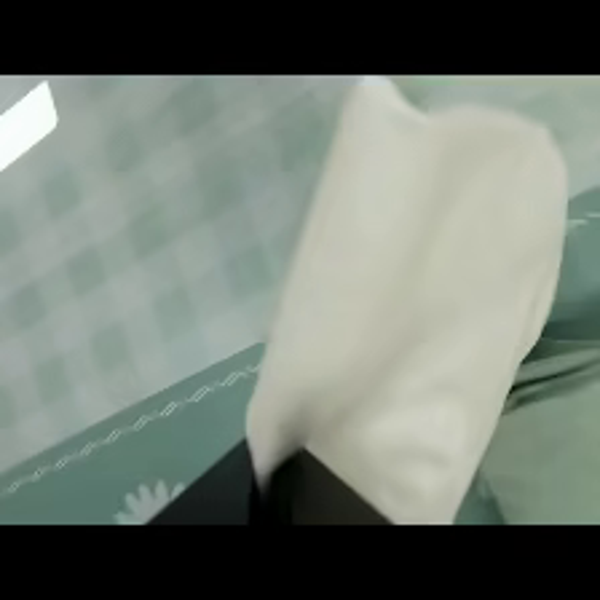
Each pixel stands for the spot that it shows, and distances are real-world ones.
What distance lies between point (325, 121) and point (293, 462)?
402 mm

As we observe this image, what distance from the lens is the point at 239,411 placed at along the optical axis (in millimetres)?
560

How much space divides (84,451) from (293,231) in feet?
1.016

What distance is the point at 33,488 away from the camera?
2.141ft

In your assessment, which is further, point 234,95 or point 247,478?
point 234,95

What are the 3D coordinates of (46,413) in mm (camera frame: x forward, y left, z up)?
(642, 223, -84)

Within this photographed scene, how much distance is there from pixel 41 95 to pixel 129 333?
0.256m

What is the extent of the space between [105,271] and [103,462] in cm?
19.1

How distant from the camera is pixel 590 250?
443mm

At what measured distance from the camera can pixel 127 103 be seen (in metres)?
0.578

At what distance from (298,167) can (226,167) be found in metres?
0.068

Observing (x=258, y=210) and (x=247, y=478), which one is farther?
(x=258, y=210)

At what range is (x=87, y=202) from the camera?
0.606m

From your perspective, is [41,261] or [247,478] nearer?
[247,478]

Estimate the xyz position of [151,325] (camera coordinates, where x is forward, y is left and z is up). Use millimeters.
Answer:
(591, 105, 8)

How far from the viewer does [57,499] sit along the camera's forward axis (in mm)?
641

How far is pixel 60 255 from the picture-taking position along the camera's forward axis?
0.623 meters

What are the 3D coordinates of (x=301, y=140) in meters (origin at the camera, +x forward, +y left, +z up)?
(0.521, -0.035, 0.164)

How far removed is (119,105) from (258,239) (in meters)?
0.191

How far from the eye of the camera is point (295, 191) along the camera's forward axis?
527 millimetres

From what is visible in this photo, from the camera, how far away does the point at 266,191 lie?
0.537 meters
